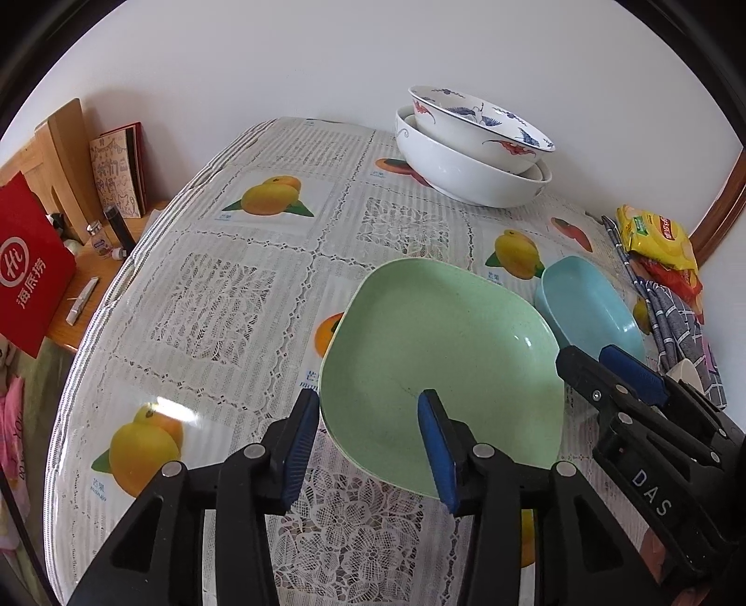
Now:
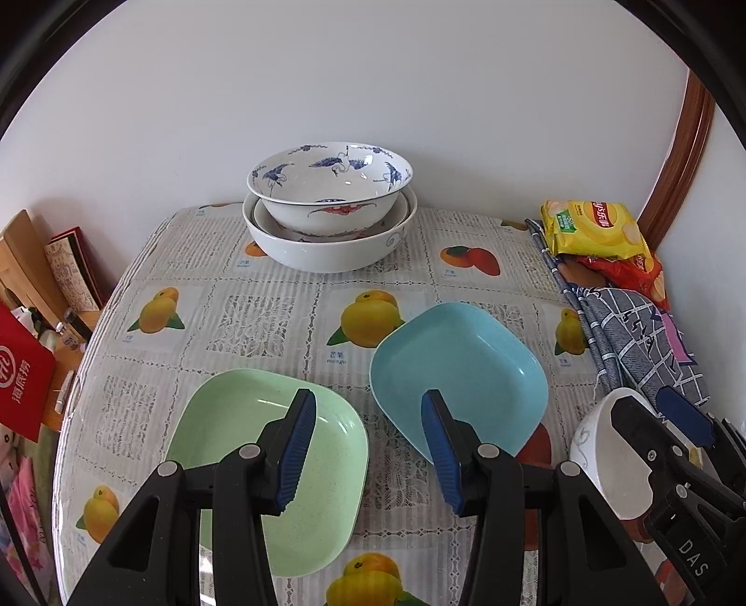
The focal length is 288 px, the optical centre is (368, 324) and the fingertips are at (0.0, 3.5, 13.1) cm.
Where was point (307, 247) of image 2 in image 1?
[482, 168]
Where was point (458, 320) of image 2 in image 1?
[583, 274]
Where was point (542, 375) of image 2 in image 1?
[639, 335]
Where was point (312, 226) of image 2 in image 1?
[480, 154]
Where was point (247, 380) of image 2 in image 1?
[426, 275]
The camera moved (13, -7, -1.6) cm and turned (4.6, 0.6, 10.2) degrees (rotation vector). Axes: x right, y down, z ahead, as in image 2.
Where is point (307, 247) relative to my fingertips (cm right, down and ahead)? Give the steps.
Same point in image 1: (482, 168)
Lens distortion: too large to triangulate
Depth: about 24.4 cm
Right of the camera: about -5.4 cm
Down from the camera: about -6.8 cm
Offset = (right, down, depth) - fingertips = (-5.4, -6.8, 24.4) - (0.0, 3.5, 13.1) = (-5.4, -10.3, 11.3) cm
Between the fingers? no
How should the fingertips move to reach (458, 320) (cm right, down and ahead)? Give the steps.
Same point in image 1: (583, 274)
Lens distortion: too large to triangulate
Depth: about 26.7 cm
Right of the camera: about 8.6 cm
Down from the camera: about -0.5 cm
Offset = (right, down, depth) - fingertips = (8.6, -0.5, 26.7) - (0.0, 3.5, 13.1) = (8.6, -4.0, 13.6) cm
Between the fingers? no
